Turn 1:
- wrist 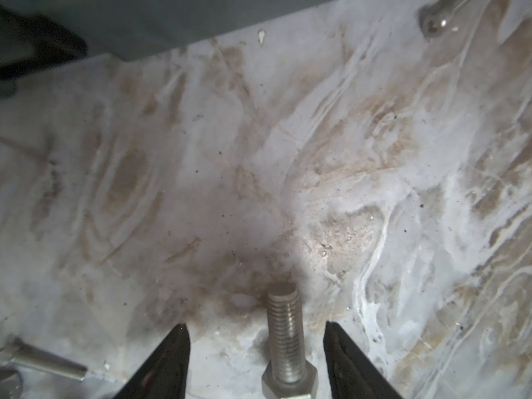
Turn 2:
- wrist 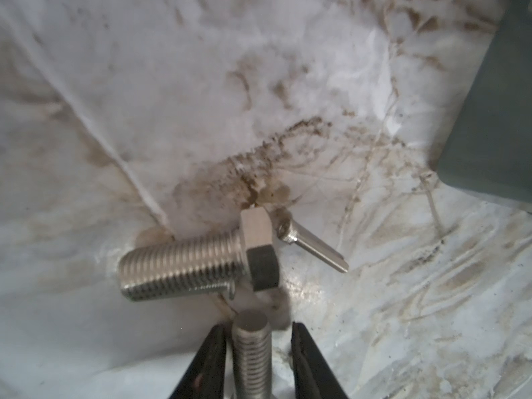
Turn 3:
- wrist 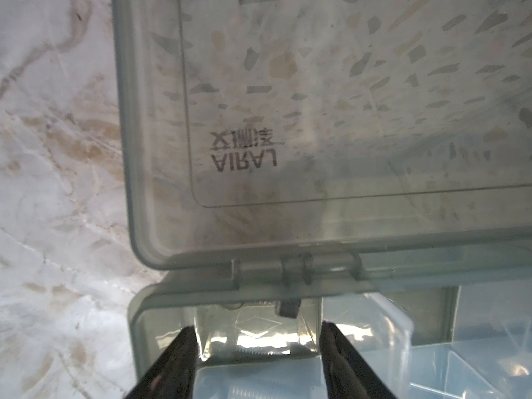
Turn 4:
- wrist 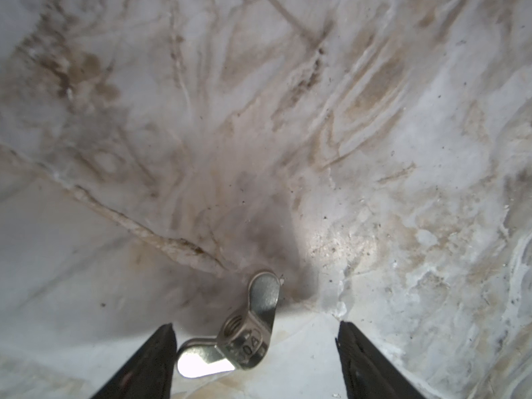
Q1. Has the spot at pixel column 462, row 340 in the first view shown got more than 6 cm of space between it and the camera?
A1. yes

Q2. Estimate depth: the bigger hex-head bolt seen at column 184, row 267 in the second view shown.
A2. 7.0 cm

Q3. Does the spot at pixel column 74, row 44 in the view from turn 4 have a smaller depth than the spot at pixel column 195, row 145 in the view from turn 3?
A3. yes

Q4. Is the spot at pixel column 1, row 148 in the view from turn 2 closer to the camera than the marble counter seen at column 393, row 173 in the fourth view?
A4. yes

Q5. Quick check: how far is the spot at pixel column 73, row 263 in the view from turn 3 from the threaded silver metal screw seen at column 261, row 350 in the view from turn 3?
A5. 10.7 cm

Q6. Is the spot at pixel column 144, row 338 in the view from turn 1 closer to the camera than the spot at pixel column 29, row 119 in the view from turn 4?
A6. no

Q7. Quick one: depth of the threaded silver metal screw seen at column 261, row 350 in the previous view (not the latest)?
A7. 12.3 cm

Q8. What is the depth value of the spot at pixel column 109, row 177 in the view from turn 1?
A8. 8.9 cm

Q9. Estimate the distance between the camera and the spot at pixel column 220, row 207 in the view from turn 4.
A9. 9.7 cm

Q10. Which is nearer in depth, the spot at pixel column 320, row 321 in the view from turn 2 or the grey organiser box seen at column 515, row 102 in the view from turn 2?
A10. the grey organiser box seen at column 515, row 102 in the view from turn 2

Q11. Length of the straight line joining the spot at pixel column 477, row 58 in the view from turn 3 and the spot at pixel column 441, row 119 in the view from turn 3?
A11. 2.9 cm

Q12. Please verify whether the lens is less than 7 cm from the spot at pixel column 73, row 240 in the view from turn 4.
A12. no

